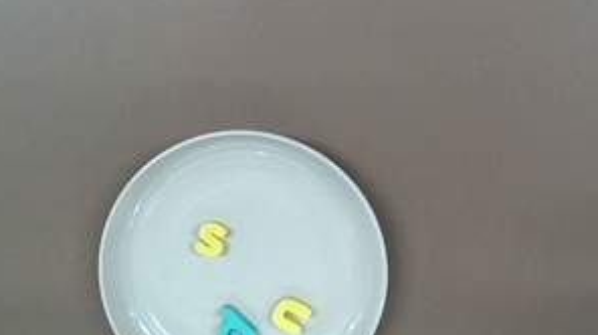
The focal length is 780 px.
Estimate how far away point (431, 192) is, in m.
0.544
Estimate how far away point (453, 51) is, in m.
0.533
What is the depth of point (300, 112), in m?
0.542
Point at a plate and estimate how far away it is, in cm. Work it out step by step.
Location: (237, 220)
Edges: (100, 271), (386, 271)
Size in pixels = 386 - 100 = 286 px
True size ~ 19.7 cm
Distance from the camera = focal length * true size / size in pixels = 780 * 19.7 / 286 = 53.7 cm
